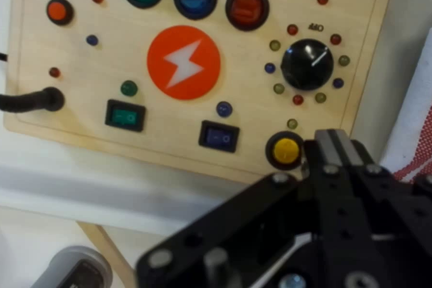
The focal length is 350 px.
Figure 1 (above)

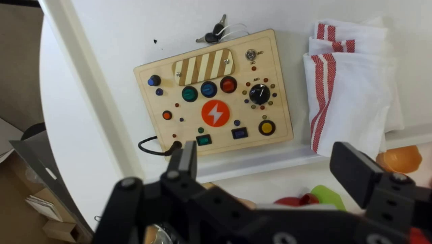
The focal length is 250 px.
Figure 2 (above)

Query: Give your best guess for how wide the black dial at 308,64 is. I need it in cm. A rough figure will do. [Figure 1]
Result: 3 centimeters
